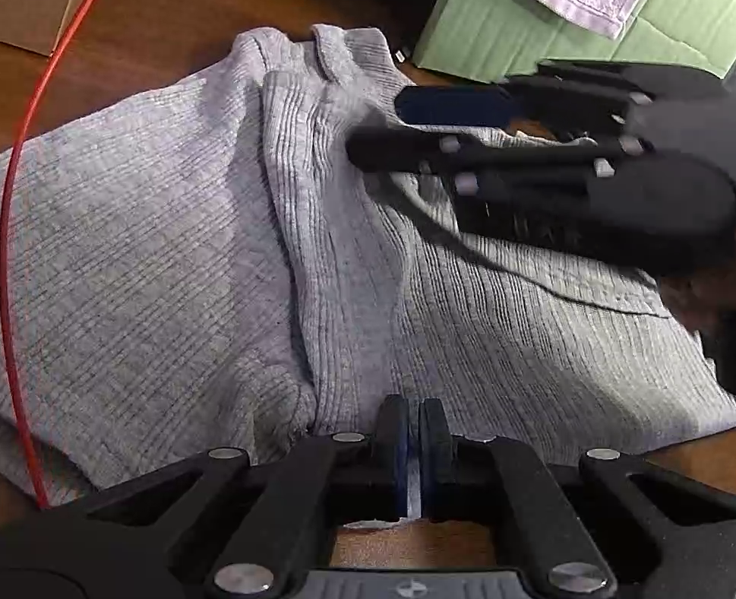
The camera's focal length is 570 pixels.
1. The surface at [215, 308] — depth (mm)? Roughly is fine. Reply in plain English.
Measured from the camera, the surface at [215, 308] is 155 millimeters away.
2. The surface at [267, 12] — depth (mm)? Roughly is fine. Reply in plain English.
Measured from the camera, the surface at [267, 12] is 283 millimeters away.
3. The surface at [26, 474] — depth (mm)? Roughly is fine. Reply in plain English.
Measured from the camera, the surface at [26, 474] is 101 millimeters away.
